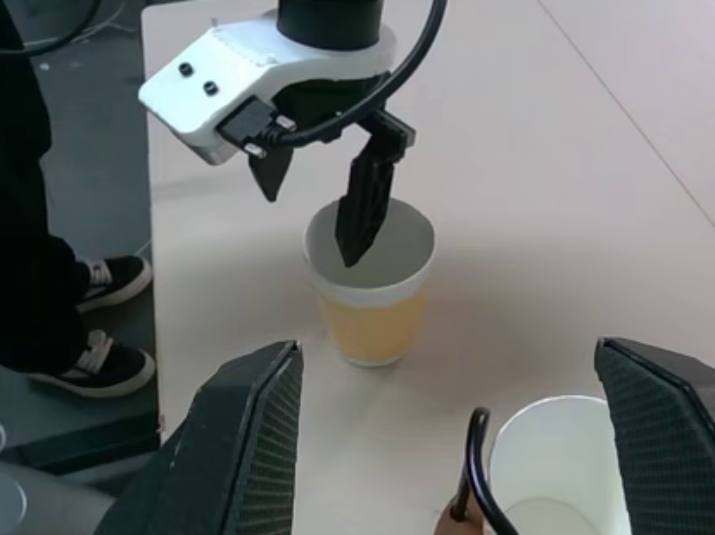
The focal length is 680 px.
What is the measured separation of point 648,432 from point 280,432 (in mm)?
46

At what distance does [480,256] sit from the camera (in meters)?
0.456

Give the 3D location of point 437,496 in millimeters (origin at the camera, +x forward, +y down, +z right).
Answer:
(353, 121, 42)

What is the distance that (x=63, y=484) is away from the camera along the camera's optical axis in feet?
1.544

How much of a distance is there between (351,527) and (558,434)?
0.413 feet

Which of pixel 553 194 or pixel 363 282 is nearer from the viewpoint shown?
pixel 363 282

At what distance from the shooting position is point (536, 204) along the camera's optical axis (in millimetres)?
486

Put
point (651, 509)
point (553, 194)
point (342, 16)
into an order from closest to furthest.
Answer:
point (651, 509), point (342, 16), point (553, 194)

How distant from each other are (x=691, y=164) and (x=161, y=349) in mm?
405

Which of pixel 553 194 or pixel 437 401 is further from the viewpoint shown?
pixel 553 194

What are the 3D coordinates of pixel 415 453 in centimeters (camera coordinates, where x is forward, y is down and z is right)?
(36.9, 10.2, 3.2)

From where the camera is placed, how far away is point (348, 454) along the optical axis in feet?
1.210

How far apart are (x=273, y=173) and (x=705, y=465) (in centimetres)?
29.3

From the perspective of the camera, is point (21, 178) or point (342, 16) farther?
point (21, 178)

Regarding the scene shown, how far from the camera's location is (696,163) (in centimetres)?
51.0

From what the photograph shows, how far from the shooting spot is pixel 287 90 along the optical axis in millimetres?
312

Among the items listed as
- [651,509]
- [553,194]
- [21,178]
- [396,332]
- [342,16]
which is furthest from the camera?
[21,178]

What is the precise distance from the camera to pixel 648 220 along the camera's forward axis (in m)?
0.475

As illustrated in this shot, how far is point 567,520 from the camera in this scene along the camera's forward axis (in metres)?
0.314

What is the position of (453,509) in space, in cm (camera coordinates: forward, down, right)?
(33.2, 12.1, 4.8)

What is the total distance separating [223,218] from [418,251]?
0.568ft

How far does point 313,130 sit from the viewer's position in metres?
0.298

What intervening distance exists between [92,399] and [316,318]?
3.064 feet
